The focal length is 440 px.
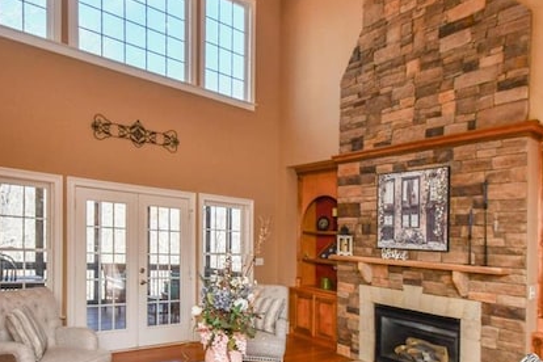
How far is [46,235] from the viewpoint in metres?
5.14

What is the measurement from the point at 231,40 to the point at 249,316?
4993mm

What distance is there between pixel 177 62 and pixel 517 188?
4707mm

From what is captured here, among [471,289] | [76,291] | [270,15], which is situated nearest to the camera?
[471,289]

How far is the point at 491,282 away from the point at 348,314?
201cm

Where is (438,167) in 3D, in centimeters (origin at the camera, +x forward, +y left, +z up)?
(472, -184, 15)

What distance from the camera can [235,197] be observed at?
6.83 m

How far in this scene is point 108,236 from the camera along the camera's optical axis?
18.4ft

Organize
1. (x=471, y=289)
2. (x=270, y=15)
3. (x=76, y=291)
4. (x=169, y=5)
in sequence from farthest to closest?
(x=270, y=15), (x=169, y=5), (x=76, y=291), (x=471, y=289)

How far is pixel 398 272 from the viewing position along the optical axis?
5105 mm

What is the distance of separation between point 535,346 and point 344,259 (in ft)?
7.63

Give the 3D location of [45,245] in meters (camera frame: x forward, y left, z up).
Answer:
(5.13, 2.60, -0.74)

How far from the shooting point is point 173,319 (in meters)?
6.13

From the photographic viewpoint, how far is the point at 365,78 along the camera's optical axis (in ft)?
19.0

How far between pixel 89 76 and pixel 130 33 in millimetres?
934

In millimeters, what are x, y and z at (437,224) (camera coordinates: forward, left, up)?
(4693, -1806, -475)

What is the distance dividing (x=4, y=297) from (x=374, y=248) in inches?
156

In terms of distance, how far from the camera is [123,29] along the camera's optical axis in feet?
19.3

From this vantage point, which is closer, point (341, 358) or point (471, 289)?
point (471, 289)

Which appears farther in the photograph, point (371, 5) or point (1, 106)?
point (371, 5)

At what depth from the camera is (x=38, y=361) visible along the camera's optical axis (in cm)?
372

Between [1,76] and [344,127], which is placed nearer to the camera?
[1,76]

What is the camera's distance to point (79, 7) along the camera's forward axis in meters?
5.47
